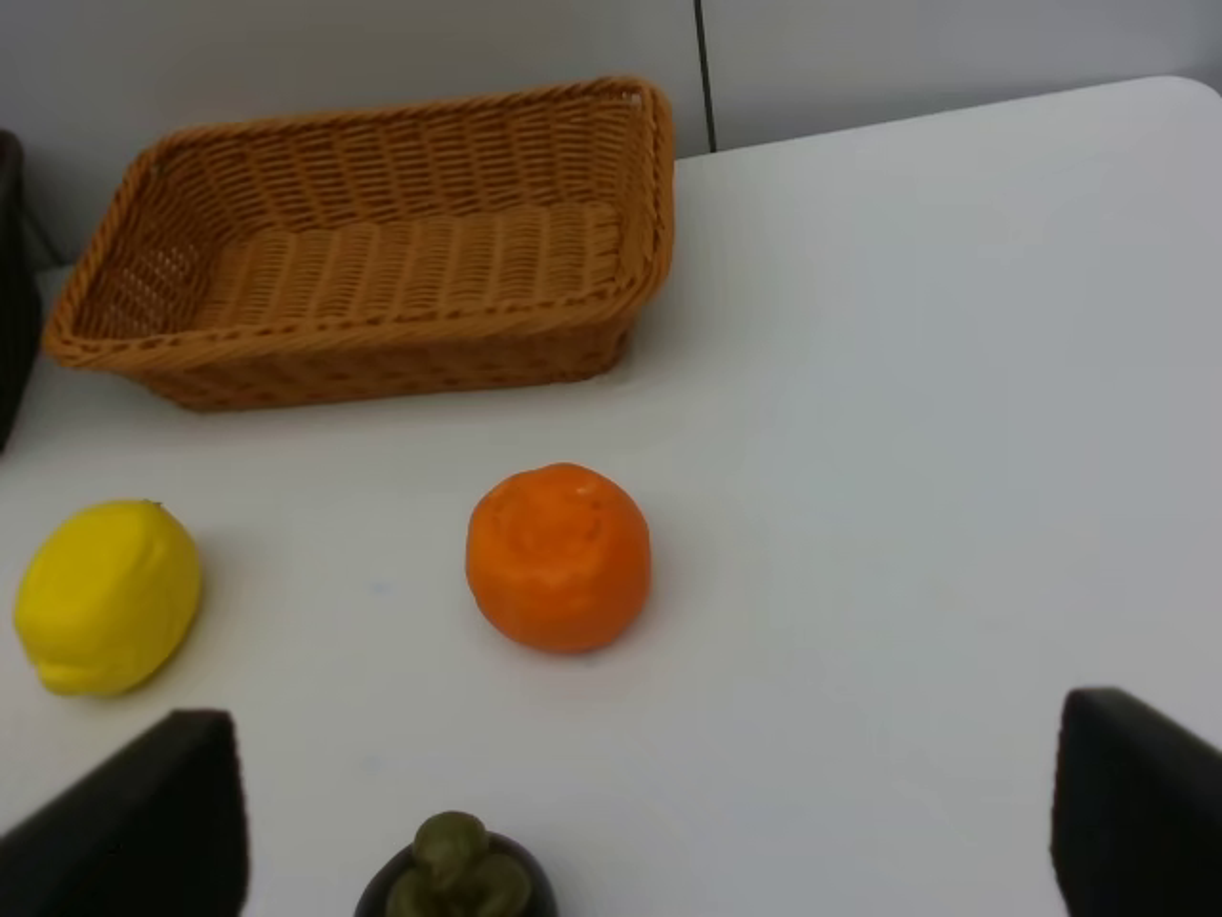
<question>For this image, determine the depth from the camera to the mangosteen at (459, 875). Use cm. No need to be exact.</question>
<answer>34 cm</answer>
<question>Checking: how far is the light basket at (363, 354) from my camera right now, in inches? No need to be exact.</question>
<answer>20 in</answer>
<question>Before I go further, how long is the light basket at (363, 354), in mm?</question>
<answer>291 mm</answer>
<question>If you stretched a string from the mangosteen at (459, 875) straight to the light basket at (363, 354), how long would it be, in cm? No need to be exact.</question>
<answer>25 cm</answer>
